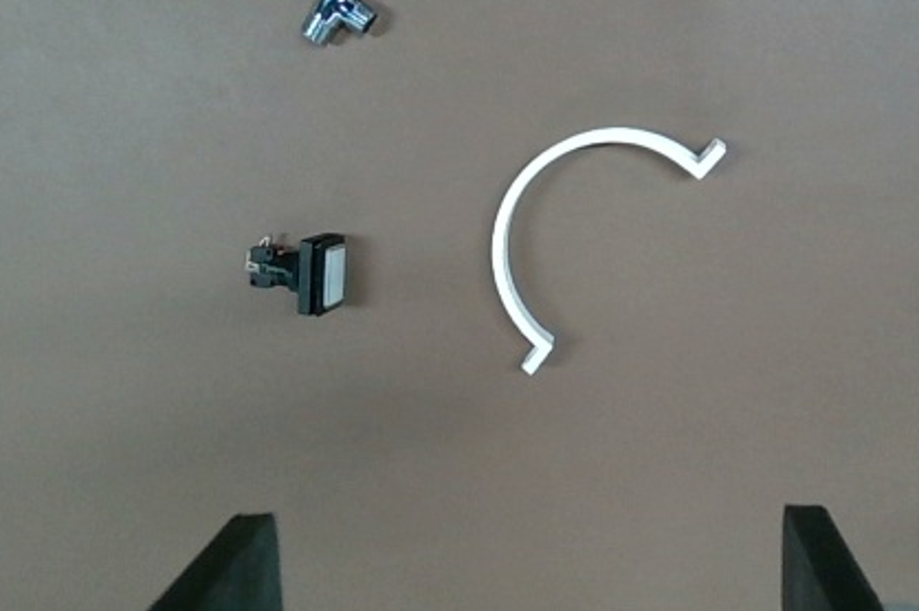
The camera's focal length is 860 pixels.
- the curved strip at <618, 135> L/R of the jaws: right
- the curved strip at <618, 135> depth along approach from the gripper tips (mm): 396
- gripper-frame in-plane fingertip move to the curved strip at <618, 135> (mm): 29 right, 73 up
